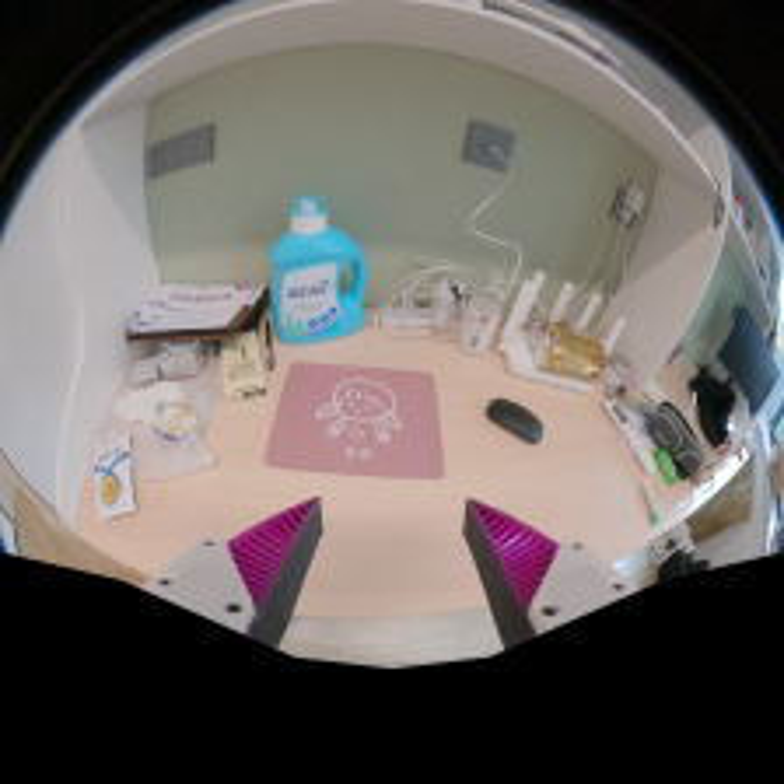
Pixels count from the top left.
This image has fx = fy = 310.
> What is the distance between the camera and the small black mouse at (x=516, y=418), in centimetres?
48.5 cm
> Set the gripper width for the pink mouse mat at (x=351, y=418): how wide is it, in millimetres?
256 mm
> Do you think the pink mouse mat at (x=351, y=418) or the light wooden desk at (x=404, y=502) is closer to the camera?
The light wooden desk
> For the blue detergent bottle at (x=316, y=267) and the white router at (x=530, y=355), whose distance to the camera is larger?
The white router
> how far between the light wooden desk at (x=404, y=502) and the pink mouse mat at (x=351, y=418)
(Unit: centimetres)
15.6 cm
